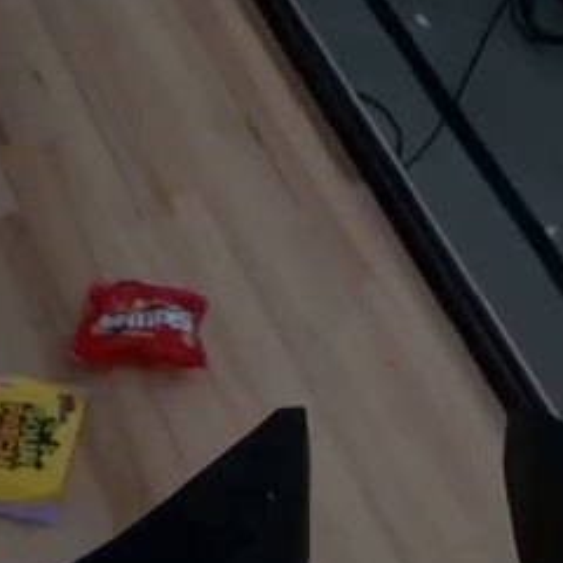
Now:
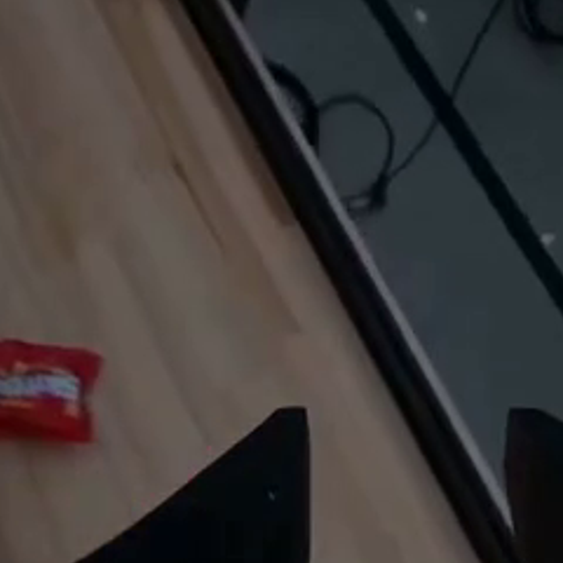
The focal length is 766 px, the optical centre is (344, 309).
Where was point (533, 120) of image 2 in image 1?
[533, 118]
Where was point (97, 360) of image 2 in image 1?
[202, 298]
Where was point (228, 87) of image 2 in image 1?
[293, 64]
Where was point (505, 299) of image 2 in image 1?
[514, 288]
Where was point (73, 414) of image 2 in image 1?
[189, 343]
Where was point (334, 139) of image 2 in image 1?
hidden
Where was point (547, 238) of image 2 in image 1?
[551, 229]
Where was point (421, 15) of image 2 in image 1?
[422, 19]
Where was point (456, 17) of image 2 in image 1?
[455, 21]
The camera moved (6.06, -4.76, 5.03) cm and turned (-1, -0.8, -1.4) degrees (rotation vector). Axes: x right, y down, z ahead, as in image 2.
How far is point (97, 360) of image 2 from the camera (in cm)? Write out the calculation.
Same point in image 1: (202, 298)
Lens distortion: small
Corrected for the turn = (202, 298) rotated by (1, 0.8, 1.4) degrees = (213, 281)
Disparity in x = 213 - 97 = 116 px
Pixels from centre = 213 - 344 = -131 px
Depth = (focal length * move right - pixels from centre * move ahead) / disparity = (766 * 6.06 - (-131) * 5.03) / 116 = (4641.96 - (-658.93)) / 116 = 5300.89 / 116 = 45.7 cm
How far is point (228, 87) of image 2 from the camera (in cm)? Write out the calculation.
Same point in image 1: (293, 64)
Lens distortion: small
Corrected for the turn = (293, 64) rotated by (1, 0.8, 1.4) degrees = (310, 48)
Disparity in x = 310 - 228 = 82 px
Pixels from centre = 310 - 344 = -34 px
Depth = (focal length * move right - pixels from centre * move ahead) / disparity = (766 * 6.06 - (-34) * 5.03) / 82 = (4641.96 - (-171.02)) / 82 = 4812.98 / 82 = 58.7 cm
